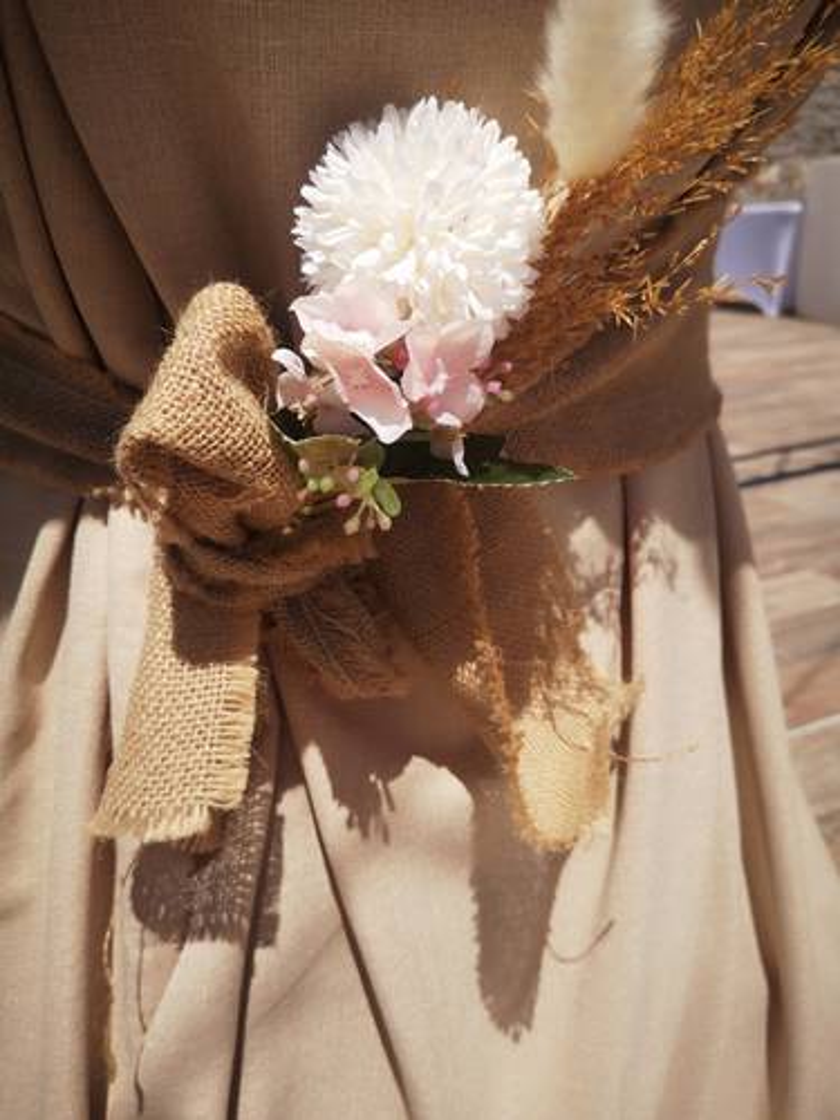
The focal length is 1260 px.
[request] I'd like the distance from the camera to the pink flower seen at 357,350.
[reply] 38.1cm, roughly.
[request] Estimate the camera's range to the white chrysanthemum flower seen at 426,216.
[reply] Roughly 38.3cm.
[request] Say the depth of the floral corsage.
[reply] About 39.9cm from the camera.
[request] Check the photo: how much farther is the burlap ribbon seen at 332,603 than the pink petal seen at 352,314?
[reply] Just about 8.2cm.
